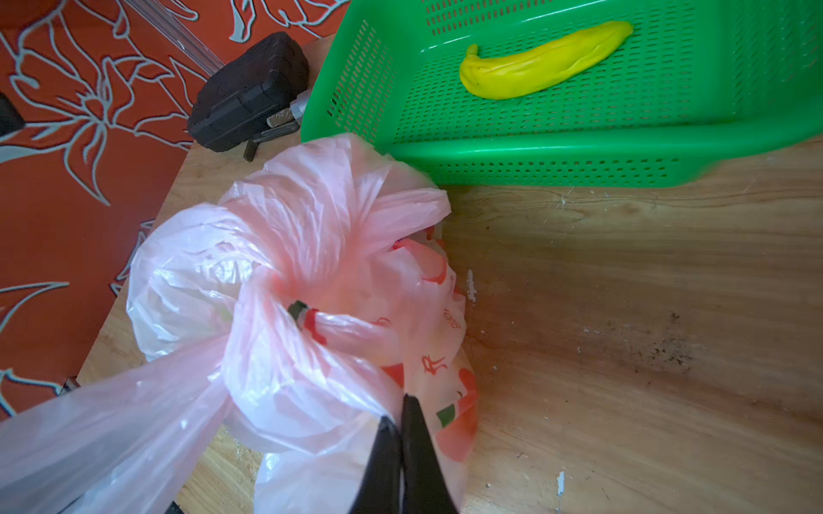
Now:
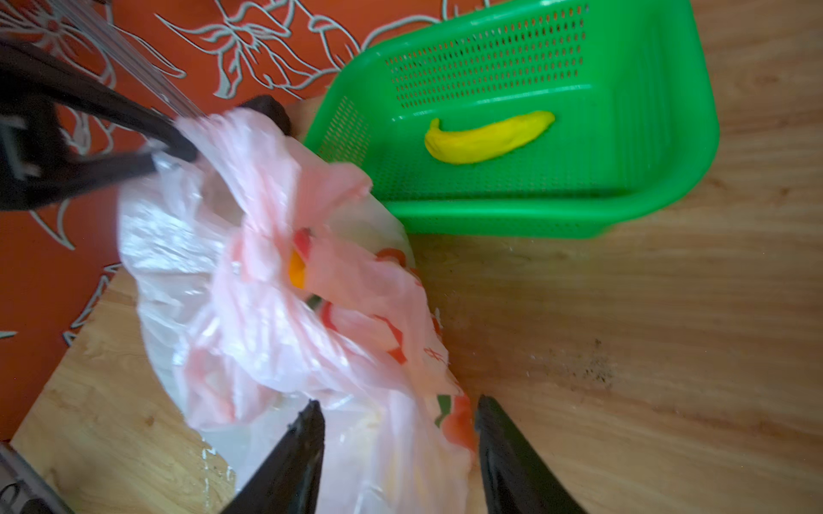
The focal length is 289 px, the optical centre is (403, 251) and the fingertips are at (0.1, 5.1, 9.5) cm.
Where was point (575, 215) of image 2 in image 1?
[654, 152]
